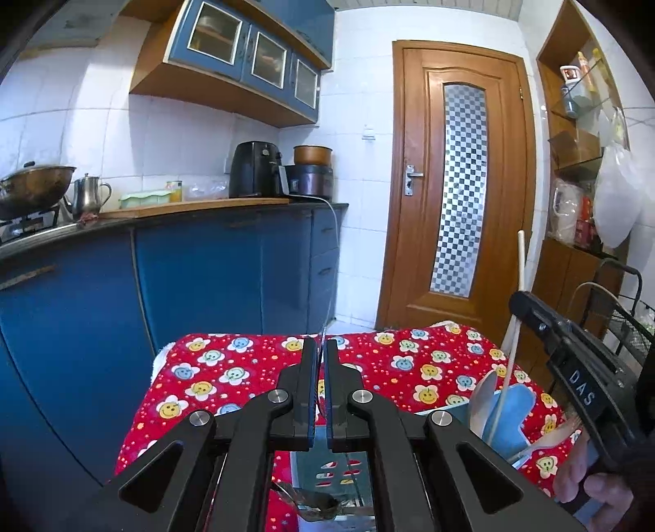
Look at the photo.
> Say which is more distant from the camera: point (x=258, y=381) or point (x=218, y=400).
point (x=258, y=381)
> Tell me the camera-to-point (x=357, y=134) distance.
about 1.34 m
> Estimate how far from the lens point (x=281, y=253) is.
about 1.01 m
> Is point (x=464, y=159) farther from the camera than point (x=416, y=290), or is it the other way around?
point (x=416, y=290)
